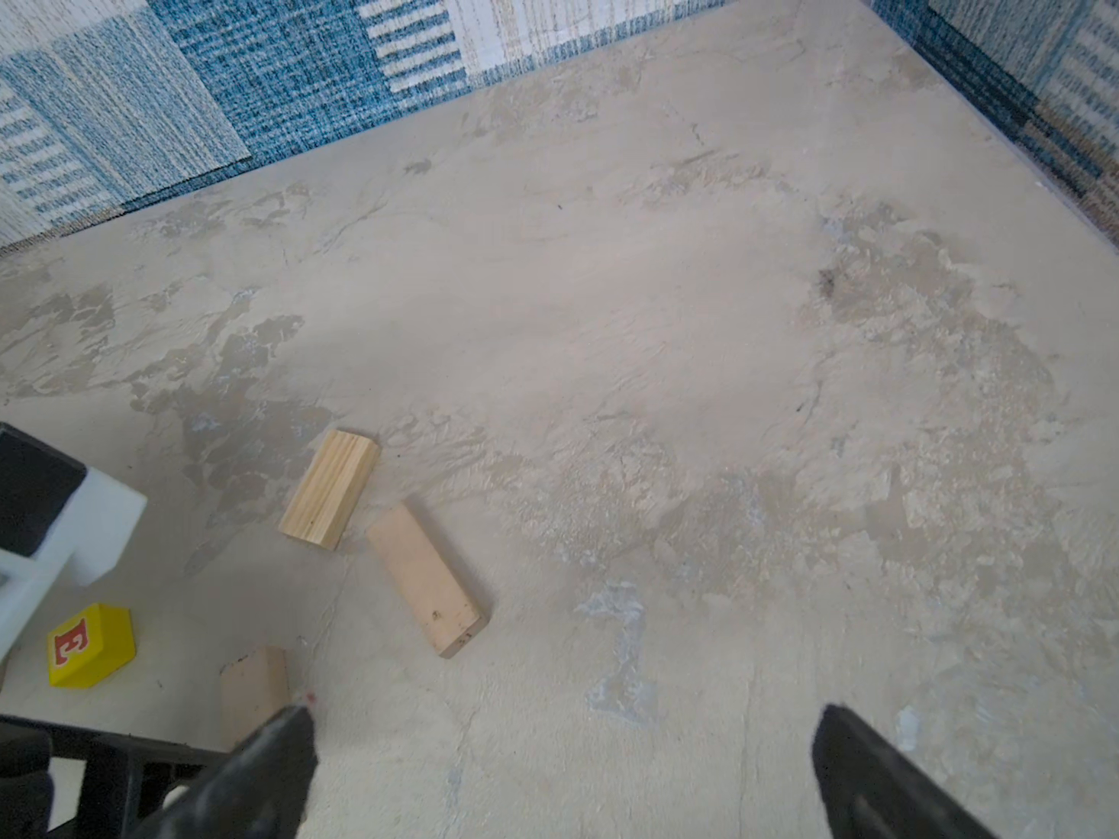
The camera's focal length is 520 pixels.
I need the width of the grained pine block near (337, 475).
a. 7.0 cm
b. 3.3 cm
b. 3.3 cm
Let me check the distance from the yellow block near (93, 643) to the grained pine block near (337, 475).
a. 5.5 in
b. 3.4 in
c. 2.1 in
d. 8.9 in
a. 5.5 in
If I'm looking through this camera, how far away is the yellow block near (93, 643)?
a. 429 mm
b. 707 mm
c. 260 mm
c. 260 mm
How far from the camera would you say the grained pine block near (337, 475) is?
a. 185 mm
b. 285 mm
b. 285 mm
